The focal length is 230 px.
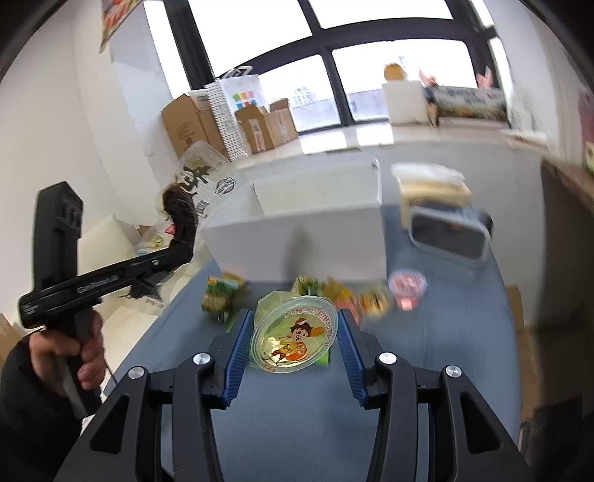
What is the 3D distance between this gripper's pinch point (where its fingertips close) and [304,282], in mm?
172

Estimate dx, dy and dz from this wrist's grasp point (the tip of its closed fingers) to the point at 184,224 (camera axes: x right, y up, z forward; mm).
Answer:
(-100, 65, 64)

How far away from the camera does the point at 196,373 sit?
0.065 m

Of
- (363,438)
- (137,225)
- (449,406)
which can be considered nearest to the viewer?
(449,406)

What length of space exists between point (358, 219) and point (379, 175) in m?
0.114

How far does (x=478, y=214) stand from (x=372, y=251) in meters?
0.178

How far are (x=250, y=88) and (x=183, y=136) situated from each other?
1.285 ft

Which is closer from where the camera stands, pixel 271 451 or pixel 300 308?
pixel 300 308

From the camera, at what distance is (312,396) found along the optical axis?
0.661 feet

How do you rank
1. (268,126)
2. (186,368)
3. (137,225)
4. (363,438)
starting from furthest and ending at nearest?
(137,225)
(268,126)
(363,438)
(186,368)

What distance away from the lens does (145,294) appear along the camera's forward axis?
0.584ft

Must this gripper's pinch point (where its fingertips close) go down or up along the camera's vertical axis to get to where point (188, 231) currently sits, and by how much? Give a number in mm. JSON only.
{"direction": "up", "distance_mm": 59}

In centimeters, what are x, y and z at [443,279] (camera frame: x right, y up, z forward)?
(20.7, -3.2, 26.4)

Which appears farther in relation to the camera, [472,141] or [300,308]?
[472,141]

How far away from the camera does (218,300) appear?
0.335m

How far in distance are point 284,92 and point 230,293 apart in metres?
1.078

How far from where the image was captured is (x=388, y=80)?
2.072ft

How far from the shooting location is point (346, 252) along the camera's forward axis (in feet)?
0.951

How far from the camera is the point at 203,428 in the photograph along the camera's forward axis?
0.044m

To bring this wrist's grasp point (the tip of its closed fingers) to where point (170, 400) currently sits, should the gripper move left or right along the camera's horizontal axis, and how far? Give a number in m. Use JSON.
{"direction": "left", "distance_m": 0.044}

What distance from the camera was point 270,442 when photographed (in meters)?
0.167

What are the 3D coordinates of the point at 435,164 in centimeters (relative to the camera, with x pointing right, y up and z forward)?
(33.5, 21.7, 42.8)

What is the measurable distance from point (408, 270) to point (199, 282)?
1.278 ft

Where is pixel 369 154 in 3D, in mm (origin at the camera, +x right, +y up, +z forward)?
(185, 245, 489)

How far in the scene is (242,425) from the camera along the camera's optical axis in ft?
0.621

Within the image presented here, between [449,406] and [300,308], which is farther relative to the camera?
[300,308]

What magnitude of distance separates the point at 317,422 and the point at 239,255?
0.264 meters
